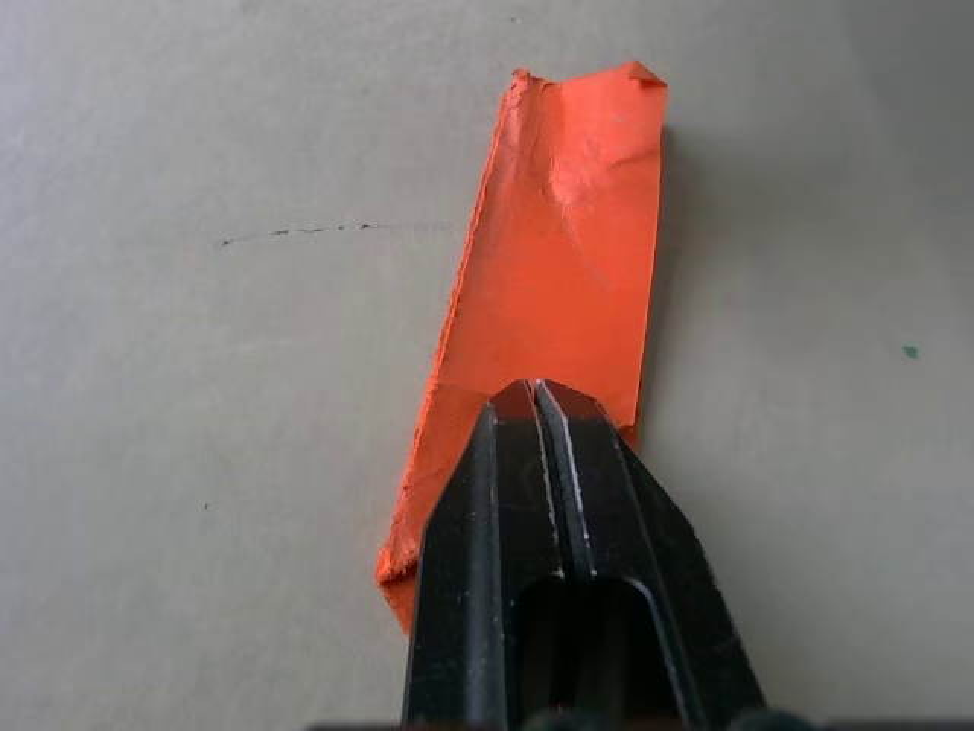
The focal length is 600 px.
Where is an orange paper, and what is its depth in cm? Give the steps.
Position in the image: (550, 303)
Edge pixels: (445, 324), (640, 377)
Apparent span = sqrt((640 - 445)^2 + (377 - 324)^2) = 202 px
Actual span ≈ 3.7 cm
Depth = focal length * actual span / apparent span = 600 * 3.7 / 202 = 11.0 cm
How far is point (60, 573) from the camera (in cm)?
9.1
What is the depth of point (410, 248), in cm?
12.1
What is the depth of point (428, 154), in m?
0.13
